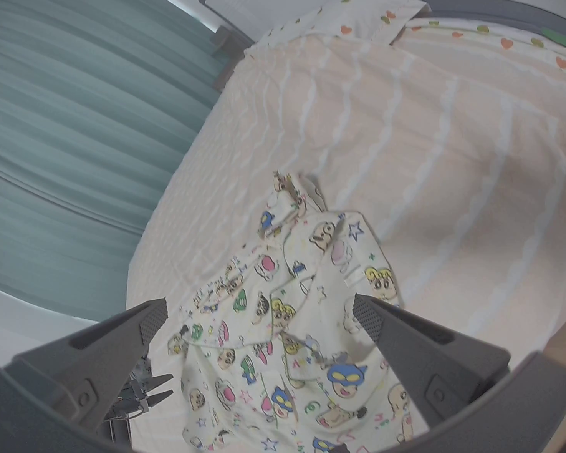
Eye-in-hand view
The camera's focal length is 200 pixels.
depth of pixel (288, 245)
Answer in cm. Maybe 29.3 cm.
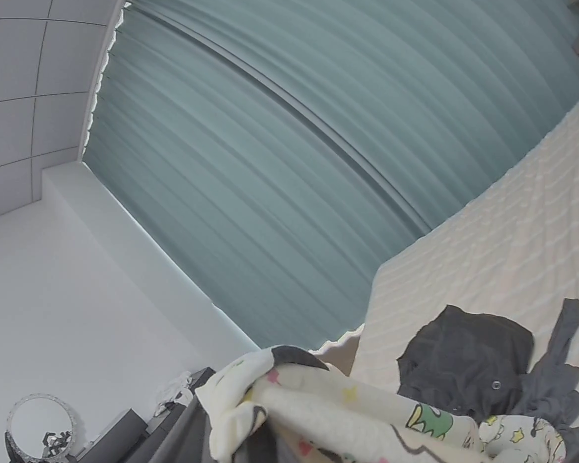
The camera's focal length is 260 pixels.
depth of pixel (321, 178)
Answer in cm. Maybe 147.3 cm.
